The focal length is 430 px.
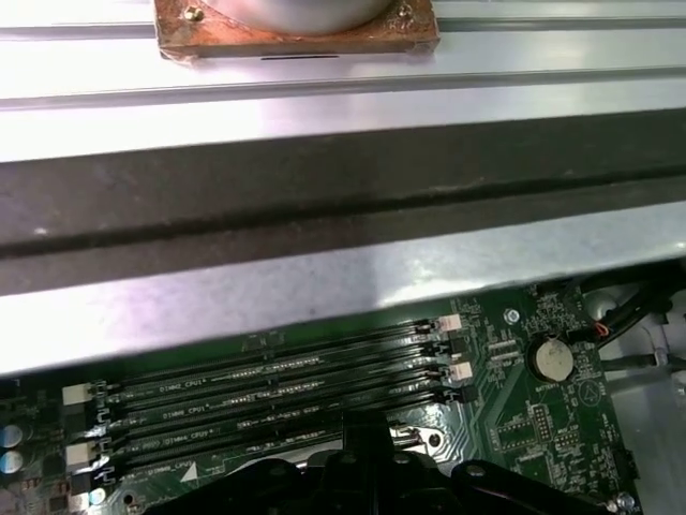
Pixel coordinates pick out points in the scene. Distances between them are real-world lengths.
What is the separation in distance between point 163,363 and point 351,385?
0.079m

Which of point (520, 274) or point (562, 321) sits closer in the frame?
point (520, 274)

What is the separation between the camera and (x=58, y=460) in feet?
0.525

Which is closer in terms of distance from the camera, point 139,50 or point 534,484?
point 534,484

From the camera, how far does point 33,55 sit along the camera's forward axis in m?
0.210

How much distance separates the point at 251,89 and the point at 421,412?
186 mm

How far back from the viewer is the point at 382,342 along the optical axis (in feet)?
0.625

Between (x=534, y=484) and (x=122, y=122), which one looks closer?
(x=534, y=484)

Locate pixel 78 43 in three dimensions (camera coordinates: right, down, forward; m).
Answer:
(-0.135, -0.112, 0.216)

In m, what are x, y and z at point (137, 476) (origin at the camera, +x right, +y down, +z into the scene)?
(-0.079, 0.084, 0.164)

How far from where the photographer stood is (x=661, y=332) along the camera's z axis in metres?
0.241

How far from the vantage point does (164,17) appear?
21.8 centimetres

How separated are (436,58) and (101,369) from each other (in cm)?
24.2

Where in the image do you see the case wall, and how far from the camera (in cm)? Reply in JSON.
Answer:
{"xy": [323, 193], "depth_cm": 4.1}

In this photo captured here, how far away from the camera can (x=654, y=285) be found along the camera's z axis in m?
0.235

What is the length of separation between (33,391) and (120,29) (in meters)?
0.182

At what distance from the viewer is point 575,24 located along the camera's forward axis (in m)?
0.281

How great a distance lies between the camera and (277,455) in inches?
6.85
